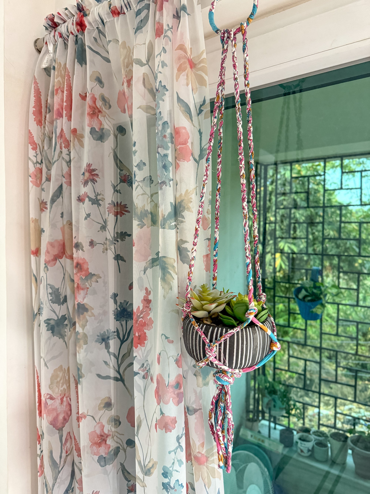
Query: Are the camera and the point at (328, 418) separated by more than 400 mm?
Result: yes
Query: how far away is the black and white striped planter seen at (232, 346) from the knotted cord tassel seen at (223, 417)
Reply in plain English.
Result: It's about 170 mm.
Query: Give the depth of the green rosette succulent seen at (207, 302) relative to the camera. Reply in plain English.
Result: 631 mm from the camera.
Query: Straight-line distance, the green rosette succulent seen at (207, 302) to the point at (328, 418)? Reply in plain English.
Result: Roughly 401 mm in a straight line.
